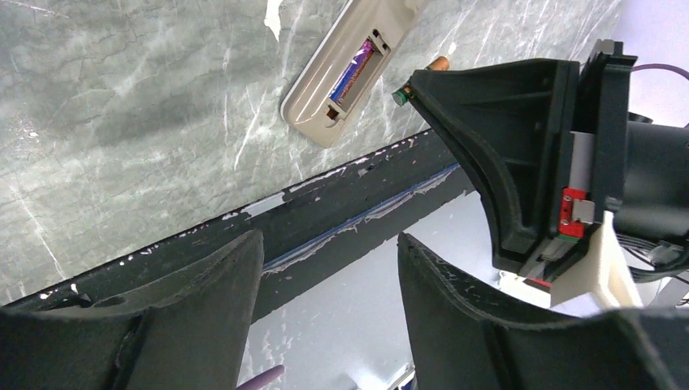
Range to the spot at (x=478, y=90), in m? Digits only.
0.193
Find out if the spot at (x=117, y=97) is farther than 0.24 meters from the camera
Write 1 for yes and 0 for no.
0
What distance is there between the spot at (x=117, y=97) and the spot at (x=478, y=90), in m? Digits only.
0.185
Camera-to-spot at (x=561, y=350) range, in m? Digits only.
0.043
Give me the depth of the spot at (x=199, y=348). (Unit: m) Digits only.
0.085
